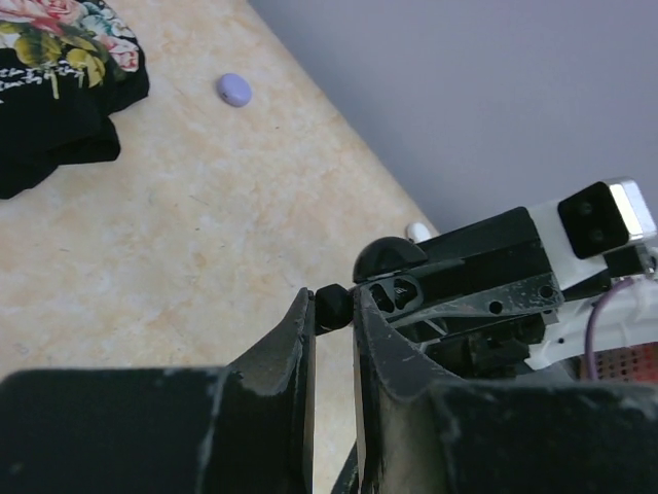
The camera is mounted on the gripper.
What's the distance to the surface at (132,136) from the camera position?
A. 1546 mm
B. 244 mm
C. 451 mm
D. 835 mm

C

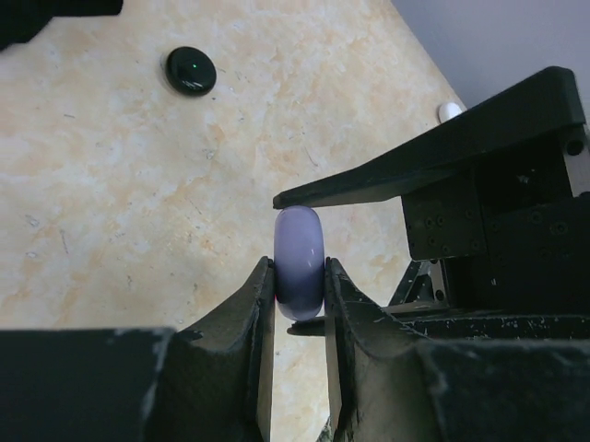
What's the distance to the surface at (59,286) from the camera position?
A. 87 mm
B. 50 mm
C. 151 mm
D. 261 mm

D

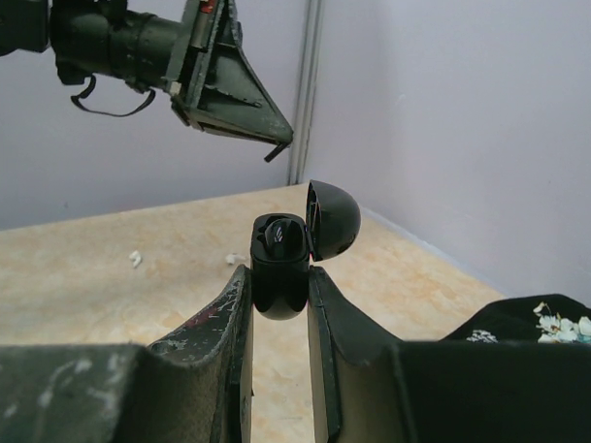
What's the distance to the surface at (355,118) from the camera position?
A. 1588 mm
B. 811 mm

B

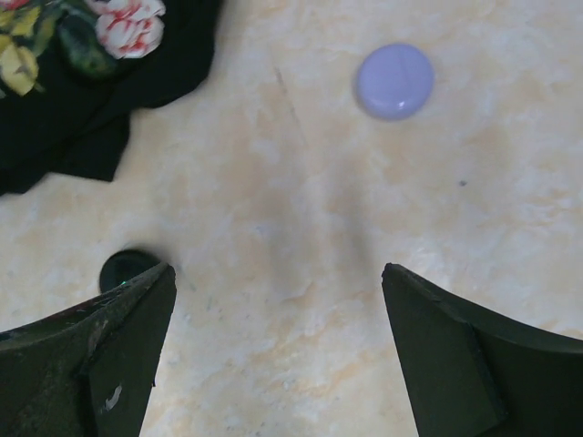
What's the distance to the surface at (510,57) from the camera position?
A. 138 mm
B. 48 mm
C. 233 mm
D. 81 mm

C

